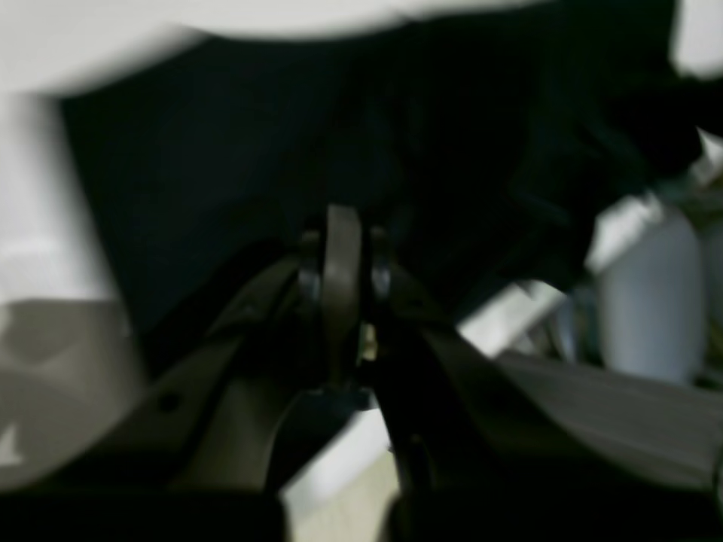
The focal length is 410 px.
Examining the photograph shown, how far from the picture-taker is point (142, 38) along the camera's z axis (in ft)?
0.514

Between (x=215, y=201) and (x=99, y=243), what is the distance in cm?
4.7

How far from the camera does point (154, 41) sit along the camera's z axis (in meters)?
0.159

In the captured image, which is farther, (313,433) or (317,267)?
(313,433)

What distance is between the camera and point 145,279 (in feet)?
0.524

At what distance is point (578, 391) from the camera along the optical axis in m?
0.288

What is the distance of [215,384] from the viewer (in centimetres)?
6.7

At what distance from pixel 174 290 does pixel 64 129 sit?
72 mm

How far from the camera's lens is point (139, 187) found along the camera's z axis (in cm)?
15.7

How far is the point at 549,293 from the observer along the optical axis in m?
0.311

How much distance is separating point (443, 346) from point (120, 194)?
0.460 ft

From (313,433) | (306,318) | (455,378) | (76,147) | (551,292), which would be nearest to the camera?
(455,378)

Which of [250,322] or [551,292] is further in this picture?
[551,292]

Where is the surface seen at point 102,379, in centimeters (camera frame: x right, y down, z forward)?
(-10.0, 4.2, 15.1)

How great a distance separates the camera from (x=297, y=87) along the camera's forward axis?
0.192 m

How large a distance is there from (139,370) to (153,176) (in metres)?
0.078

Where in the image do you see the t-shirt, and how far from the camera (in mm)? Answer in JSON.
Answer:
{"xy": [236, 150], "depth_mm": 176}

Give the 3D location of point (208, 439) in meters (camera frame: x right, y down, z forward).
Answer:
(-0.023, 0.026, 0.061)
